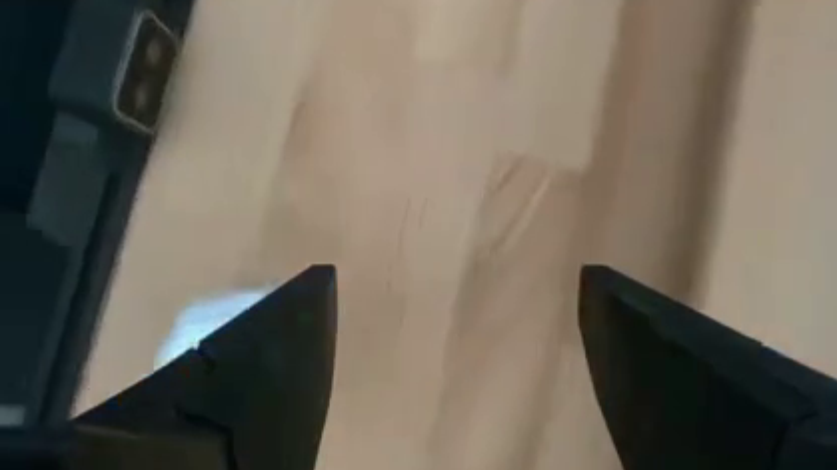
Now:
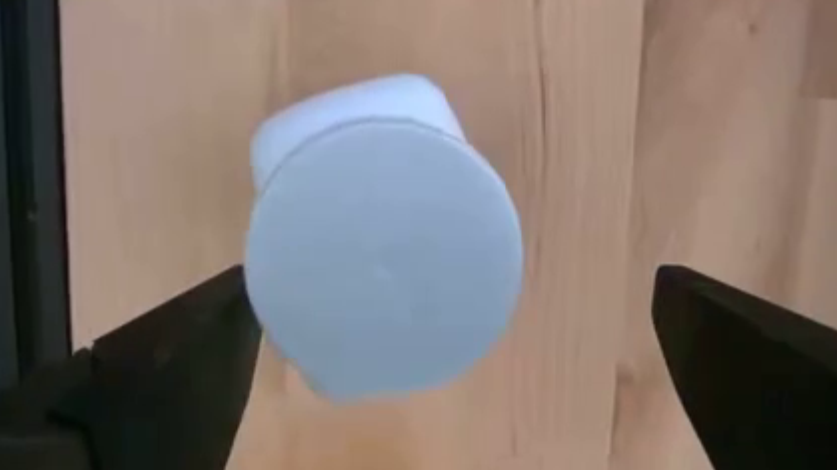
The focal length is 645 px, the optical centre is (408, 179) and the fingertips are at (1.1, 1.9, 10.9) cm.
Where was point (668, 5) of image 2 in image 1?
[481, 264]
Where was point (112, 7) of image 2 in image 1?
[163, 209]
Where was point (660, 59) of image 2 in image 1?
[472, 293]
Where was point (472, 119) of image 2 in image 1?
[353, 305]
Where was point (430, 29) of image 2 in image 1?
[339, 251]
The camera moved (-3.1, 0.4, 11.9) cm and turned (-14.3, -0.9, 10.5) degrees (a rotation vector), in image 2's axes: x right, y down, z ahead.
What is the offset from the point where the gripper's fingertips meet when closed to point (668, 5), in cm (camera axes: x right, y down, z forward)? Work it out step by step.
Same point in image 1: (481, 264)
Lens distortion: small
With the camera's turn undone = (481, 264) rotated by (14.3, 0.9, -10.5) degrees = (491, 87)
Parallax in x = 491 - 668 = -177 px
Pixels from centre = 491 - 408 = 83 px
Depth = (focal length × move right - pixels from centre × move ahead) / parallax = (645 × (-3.1) - 83 × 11.9) / (-177) = (-1999.5 - 987.7) / (-177) = -2987.2 / (-177) = 16.9 cm
Right of the camera = (x - centre x) × depth / focal length = (668 - 408) × 16.9 / 645 = 6.8 cm
Down from the camera = (y - centre y) × depth / focal length = (5 - 179) × 16.9 / 645 = -4.6 cm
Offset = (right, down, depth) - fingertips = (6.8, -4.6, 16.9) - (1.1, 1.9, 10.9) = (5.7, -6.5, 6.0) cm
Would closing now pinch that exact spot? no
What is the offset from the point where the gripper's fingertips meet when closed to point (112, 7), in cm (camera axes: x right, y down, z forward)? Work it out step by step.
Same point in image 1: (163, 209)
Lens distortion: small
With the camera's turn undone = (163, 209) rotated by (14.3, 0.9, -10.5) degrees = (167, 91)
Parallax in y = 91 - 7 = 84 px
Pixels from centre = 91 - 179 = -88 px
Depth = (focal length × move down - pixels from centre × move ahead) / parallax = (645 × 0.4 - (-88) × 11.9) / 84 = (258 - (-1047.2)) / 84 = 1305.2 / 84 = 15.5 cm
Right of the camera = (x - centre x) × depth / focal length = (112 - 408) × 15.5 / 645 = -7.1 cm
Down from the camera = (y - centre y) × depth / focal length = (7 - 179) × 15.5 / 645 = -4.1 cm
Offset = (right, down, depth) - fingertips = (-7.1, -4.1, 15.5) - (1.1, 1.9, 10.9) = (-8.2, -6.0, 4.6) cm
Would closing now pinch that exact spot? no
